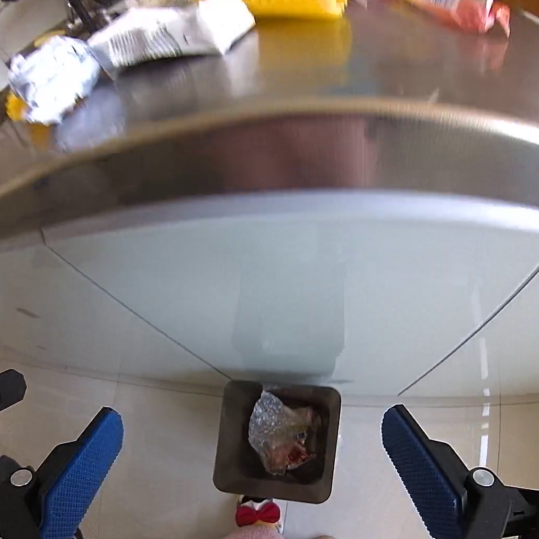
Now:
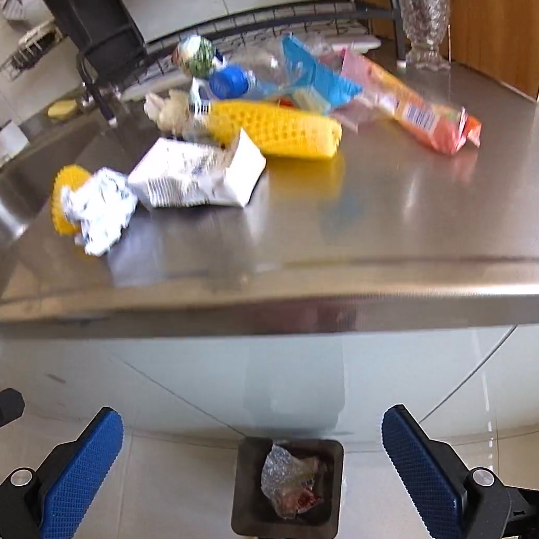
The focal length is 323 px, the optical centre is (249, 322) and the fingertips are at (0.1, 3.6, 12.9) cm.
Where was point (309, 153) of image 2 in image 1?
[307, 8]
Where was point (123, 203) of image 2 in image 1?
[81, 67]
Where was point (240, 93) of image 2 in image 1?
out of view
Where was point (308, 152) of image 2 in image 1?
[306, 8]
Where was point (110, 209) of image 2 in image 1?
[63, 70]
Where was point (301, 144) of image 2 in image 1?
out of view
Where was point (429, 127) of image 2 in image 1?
[451, 5]
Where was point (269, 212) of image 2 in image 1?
[257, 72]
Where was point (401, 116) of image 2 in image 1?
out of view
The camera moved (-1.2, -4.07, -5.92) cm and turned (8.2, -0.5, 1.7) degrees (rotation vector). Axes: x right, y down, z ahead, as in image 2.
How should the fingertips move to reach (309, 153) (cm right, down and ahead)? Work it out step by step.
In image 1: (307, 8)
Lens distortion: too large to triangulate
Estimated depth ≈ 18.8 cm
Right of the camera ≈ 4.0 cm
Down from the camera ≈ -11.1 cm
From the fingertips = (right, down, depth) - fingertips = (4.0, -11.1, 18.8) - (0.1, 3.6, 12.9) = (3.9, -14.7, 5.9) cm
Is that point where the fingertips would close? no
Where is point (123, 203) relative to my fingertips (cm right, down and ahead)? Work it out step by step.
In image 1: (81, 67)
Lens distortion: too large to triangulate
Estimated depth ≈ 19.9 cm
Right of the camera ≈ -8.6 cm
Down from the camera ≈ -8.1 cm
From the fingertips = (right, down, depth) - fingertips = (-8.6, -8.1, 19.9) - (0.1, 3.6, 12.9) = (-8.7, -11.7, 7.0) cm
Is that point where the fingertips would close? no
